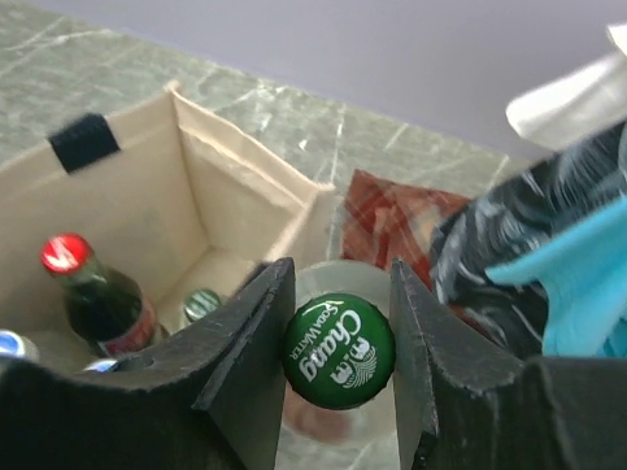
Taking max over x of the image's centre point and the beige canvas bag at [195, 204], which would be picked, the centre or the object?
the centre
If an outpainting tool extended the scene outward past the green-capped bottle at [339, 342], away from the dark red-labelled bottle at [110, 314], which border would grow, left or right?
right
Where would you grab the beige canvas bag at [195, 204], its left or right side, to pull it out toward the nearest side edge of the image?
left
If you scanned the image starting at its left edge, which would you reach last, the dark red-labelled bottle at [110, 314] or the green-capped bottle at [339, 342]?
the green-capped bottle
